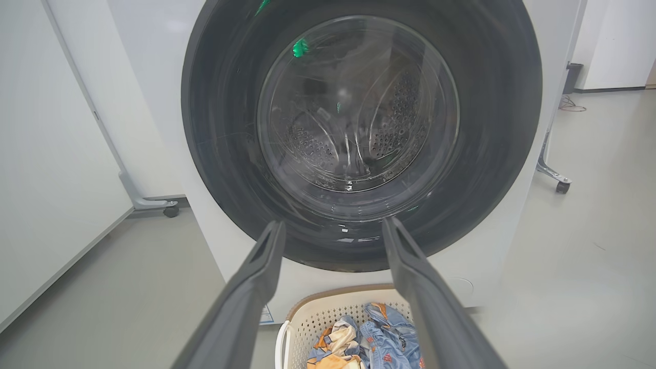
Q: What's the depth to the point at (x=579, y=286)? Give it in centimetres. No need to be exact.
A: 62 centimetres
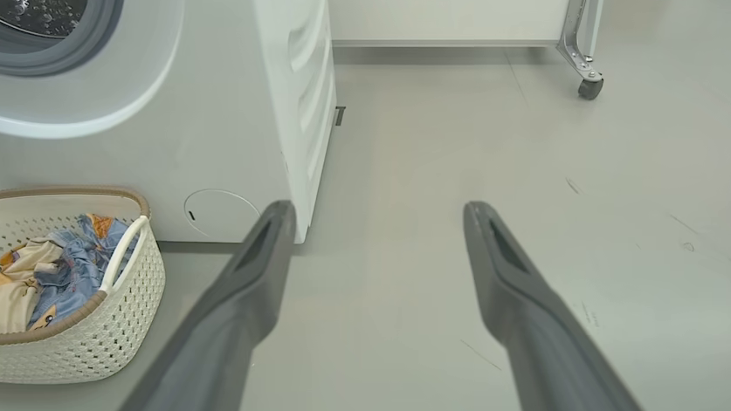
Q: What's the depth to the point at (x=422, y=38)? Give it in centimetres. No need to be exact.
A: 109 centimetres
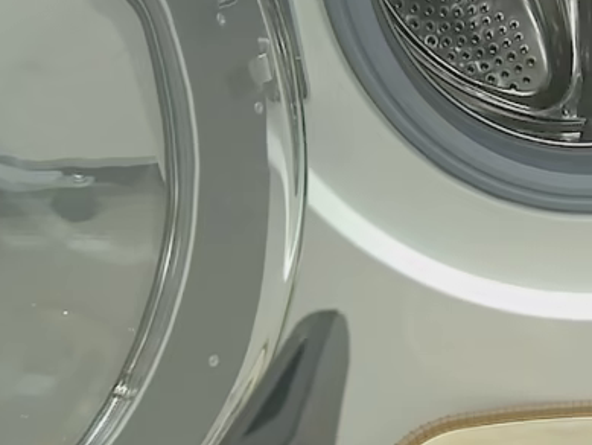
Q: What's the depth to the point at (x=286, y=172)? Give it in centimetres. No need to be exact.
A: 32 centimetres
